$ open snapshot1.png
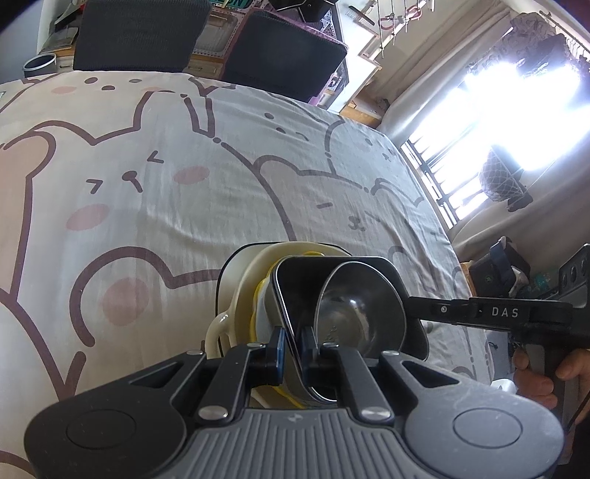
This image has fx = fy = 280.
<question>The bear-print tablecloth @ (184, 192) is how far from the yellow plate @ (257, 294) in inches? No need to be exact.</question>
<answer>7 inches.</answer>
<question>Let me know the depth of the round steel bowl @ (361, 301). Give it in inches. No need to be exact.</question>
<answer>8 inches.</answer>
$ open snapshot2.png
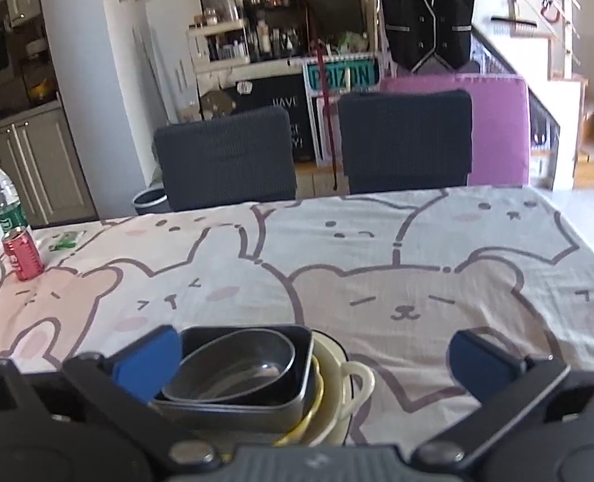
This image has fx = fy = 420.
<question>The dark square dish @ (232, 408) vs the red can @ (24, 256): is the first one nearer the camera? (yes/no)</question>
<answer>Yes.</answer>
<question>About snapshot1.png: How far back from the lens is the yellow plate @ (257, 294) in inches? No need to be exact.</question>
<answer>8 inches.</answer>
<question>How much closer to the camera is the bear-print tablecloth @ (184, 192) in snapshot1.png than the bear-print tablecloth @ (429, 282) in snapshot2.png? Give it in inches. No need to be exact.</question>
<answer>9 inches.</answer>
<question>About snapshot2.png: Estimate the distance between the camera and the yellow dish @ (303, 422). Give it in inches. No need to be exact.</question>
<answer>12 inches.</answer>
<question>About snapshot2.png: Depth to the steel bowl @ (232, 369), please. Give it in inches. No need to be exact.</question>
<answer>14 inches.</answer>
